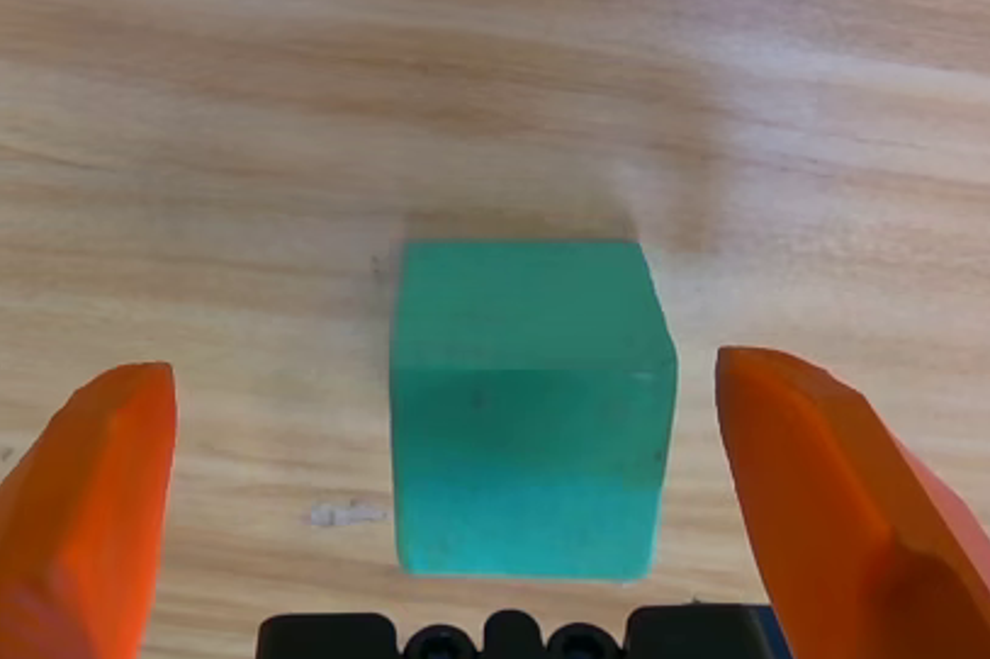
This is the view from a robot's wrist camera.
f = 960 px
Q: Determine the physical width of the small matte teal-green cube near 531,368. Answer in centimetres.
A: 3.9
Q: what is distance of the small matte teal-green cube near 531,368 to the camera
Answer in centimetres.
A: 13.2
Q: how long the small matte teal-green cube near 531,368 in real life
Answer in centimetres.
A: 5.5
